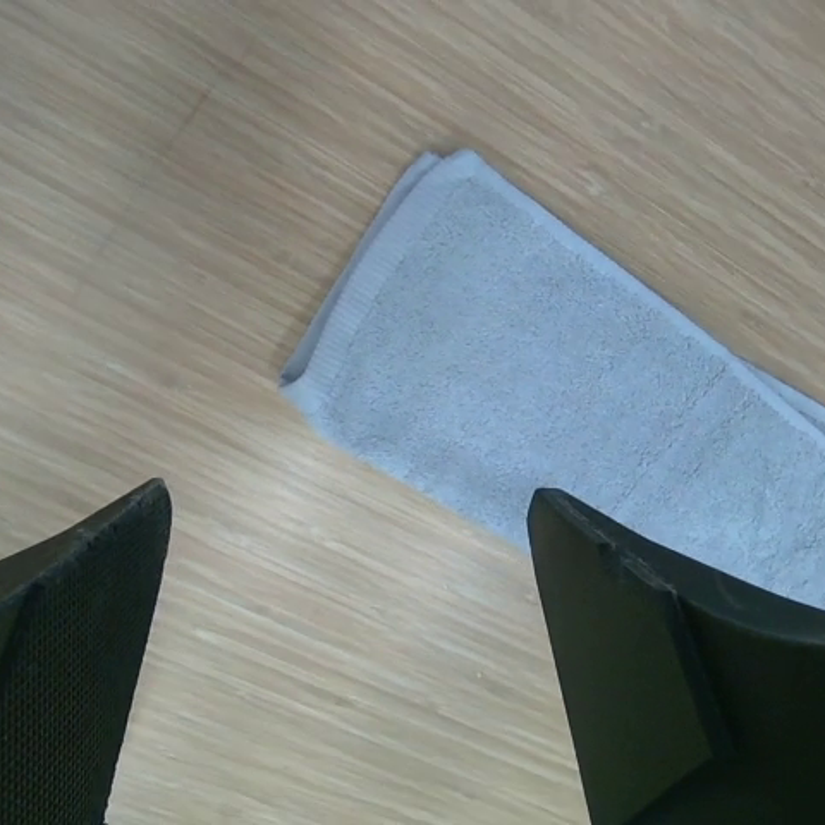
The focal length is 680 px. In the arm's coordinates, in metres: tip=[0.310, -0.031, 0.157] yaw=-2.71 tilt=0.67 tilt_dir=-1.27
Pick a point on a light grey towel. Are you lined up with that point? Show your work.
Light grey towel: at (482, 356)
Going straight down, the gripper lands at: (323, 386)
Offset right in the picture ≈ 0.069 m
Offset up in the picture ≈ 0.012 m
Picture right, in the arm's axes = (cos(yaw), sin(yaw)) = (cos(-2.71), sin(-2.71)) = (-0.908, -0.418)
Picture up, in the arm's axes = (-sin(yaw), cos(yaw)) = (0.418, -0.908)
Move = offset right × picture right + offset up × picture up = 0.069 × (-0.908, -0.418) + 0.012 × (0.418, -0.908) = (-0.058, -0.040) m
New position = tip + move = (0.310, -0.031) + (-0.058, -0.040) = (0.252, -0.071) m
Length of the move = √((-0.058)² + (-0.040)²) = 0.070 m
Lined up (within 0.02 m)? 0.070 ≥ 0.02, so no
